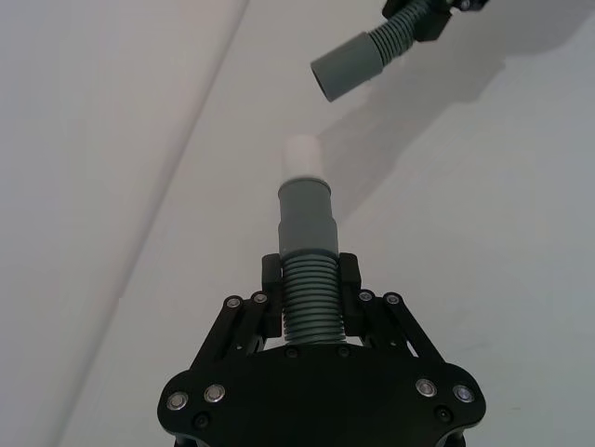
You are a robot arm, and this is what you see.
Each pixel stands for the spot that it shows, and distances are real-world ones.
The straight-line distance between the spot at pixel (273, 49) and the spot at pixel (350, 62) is 18.1 cm.
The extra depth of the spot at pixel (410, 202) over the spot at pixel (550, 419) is 6.7 cm.
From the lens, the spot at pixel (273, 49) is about 33.3 cm away.
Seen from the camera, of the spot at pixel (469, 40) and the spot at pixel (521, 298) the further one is the spot at pixel (469, 40).
